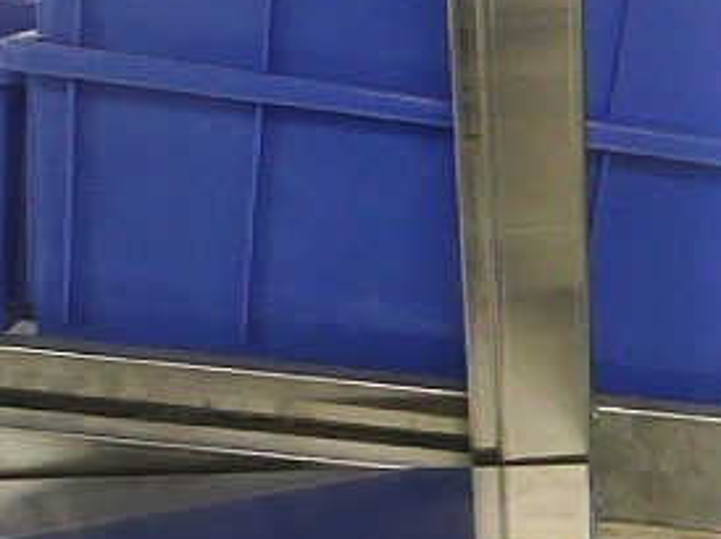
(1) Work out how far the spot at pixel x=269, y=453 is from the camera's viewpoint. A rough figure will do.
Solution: 0.69 m.
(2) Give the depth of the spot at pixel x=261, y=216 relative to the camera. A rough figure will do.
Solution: 0.74 m.
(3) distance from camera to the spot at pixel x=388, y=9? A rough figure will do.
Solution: 0.71 m.
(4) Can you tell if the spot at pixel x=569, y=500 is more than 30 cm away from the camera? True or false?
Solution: True.
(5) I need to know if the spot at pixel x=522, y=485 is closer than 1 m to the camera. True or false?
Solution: True.
